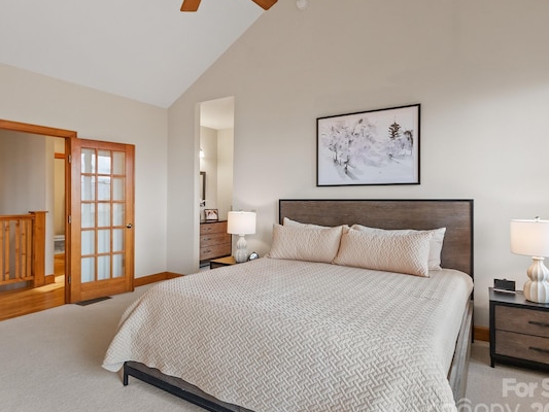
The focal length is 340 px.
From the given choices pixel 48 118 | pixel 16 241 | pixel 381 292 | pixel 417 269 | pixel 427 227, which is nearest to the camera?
pixel 381 292

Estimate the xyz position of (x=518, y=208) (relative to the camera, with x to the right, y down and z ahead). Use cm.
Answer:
(210, 2, 292)

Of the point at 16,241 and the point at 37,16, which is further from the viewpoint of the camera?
the point at 16,241

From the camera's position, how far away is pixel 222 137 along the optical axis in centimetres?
742

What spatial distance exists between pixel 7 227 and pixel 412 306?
5.56 meters

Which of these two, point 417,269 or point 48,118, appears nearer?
point 417,269

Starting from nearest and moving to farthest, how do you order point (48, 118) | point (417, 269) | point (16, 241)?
1. point (417, 269)
2. point (48, 118)
3. point (16, 241)

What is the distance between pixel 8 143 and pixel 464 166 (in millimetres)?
6723

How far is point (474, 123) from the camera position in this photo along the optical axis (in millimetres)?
3079

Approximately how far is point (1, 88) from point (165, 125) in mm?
2086

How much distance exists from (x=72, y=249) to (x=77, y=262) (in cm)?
17

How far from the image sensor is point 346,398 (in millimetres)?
1484

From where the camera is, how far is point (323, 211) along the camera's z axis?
12.6ft

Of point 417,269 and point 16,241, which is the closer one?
point 417,269

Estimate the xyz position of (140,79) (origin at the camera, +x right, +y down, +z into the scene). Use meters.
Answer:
(-1.80, -1.70, 4.58)

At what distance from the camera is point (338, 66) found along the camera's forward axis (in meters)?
3.79

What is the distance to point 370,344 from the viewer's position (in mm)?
1522

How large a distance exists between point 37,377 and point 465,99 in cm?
411

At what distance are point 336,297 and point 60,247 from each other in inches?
324

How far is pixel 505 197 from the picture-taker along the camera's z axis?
9.75 feet

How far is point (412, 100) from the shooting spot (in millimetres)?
3360

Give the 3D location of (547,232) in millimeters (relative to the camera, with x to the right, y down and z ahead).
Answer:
(1921, 182, 2399)

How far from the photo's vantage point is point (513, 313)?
2525mm
